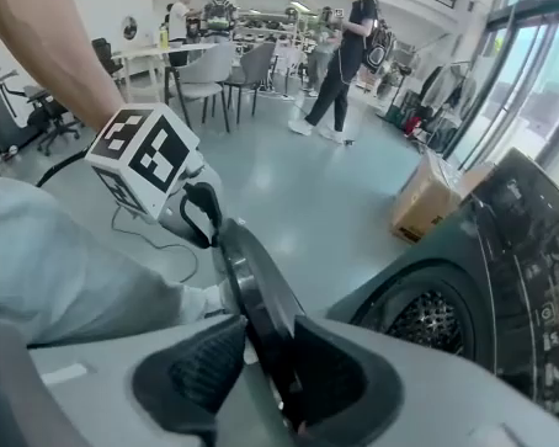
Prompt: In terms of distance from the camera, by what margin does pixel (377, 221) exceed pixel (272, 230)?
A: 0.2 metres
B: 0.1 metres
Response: A

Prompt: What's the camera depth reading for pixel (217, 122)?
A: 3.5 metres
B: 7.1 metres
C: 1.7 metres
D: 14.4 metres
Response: C

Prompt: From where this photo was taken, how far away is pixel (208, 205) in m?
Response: 0.3 metres.

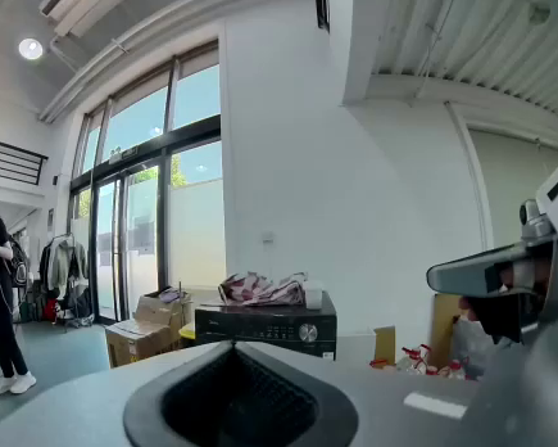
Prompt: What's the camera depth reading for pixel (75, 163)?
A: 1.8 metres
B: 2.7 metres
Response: B

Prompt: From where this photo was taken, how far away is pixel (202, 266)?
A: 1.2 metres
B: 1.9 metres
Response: B

